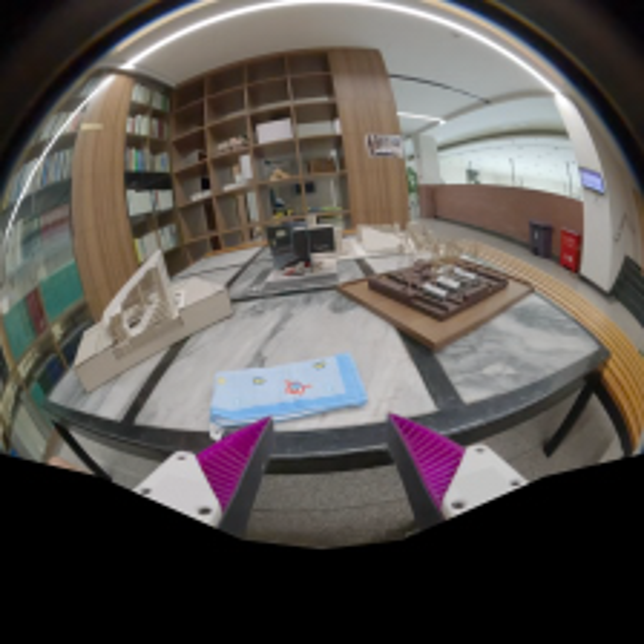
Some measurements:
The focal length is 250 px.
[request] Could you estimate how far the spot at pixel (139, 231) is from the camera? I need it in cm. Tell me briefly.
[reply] Seen from the camera, the spot at pixel (139, 231) lies at a depth of 218.1 centimeters.
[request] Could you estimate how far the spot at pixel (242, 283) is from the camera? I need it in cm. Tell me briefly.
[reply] Seen from the camera, the spot at pixel (242, 283) lies at a depth of 103.4 centimeters.
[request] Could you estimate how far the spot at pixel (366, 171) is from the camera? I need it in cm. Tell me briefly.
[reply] Seen from the camera, the spot at pixel (366, 171) lies at a depth of 251.4 centimeters.
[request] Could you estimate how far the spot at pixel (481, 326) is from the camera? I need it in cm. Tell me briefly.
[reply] Seen from the camera, the spot at pixel (481, 326) lies at a depth of 51.3 centimeters.
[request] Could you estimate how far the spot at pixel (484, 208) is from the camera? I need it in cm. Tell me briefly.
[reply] Seen from the camera, the spot at pixel (484, 208) lies at a depth of 436.7 centimeters.
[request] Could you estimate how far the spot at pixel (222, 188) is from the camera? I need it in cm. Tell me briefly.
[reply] Seen from the camera, the spot at pixel (222, 188) lies at a depth of 267.7 centimeters.
